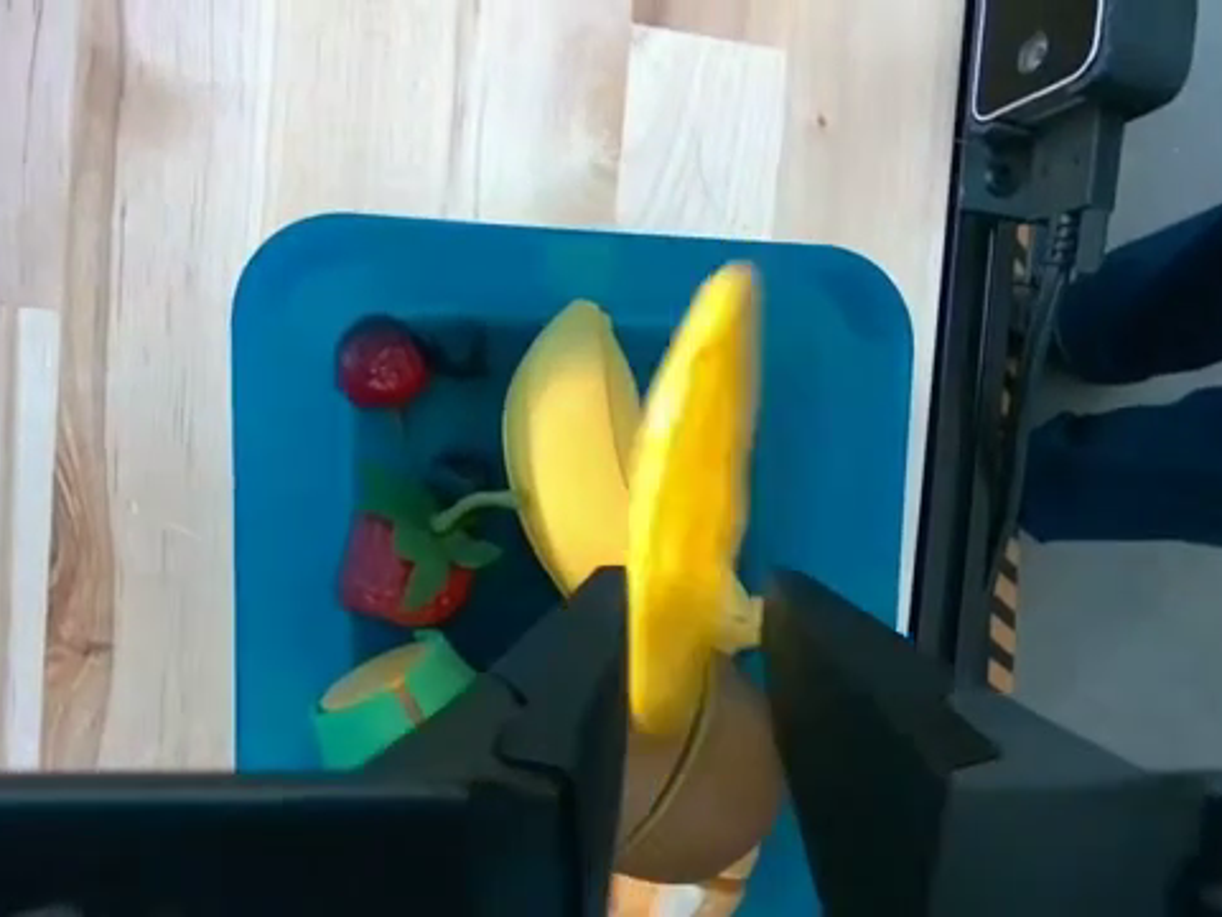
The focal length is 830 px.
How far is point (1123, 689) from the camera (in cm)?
121.9
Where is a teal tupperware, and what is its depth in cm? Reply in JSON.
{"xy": [833, 357], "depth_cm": 17.8}
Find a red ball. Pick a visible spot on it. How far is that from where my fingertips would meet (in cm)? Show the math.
Where the fingertips would meet: at (710, 610), depth ≈ 11.0 cm
Red ball: at (385, 365), depth ≈ 19.2 cm
Ahead = object depth − fingertip depth = 19.2 − 11.0 = 8.2 cm
Right of the fingertips ≈ -6.8 cm
Down from the fingertips ≈ -4.2 cm
Distance = √(ahead² + right² + down²) = √(8.2² + (-6.8)² + (-4.2)²) = 11.5 cm
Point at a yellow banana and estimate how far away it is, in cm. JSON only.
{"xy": [561, 459], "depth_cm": 18.7}
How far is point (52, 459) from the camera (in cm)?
19.9
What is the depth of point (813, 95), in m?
0.227
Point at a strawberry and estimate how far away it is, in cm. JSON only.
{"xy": [400, 566], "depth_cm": 18.3}
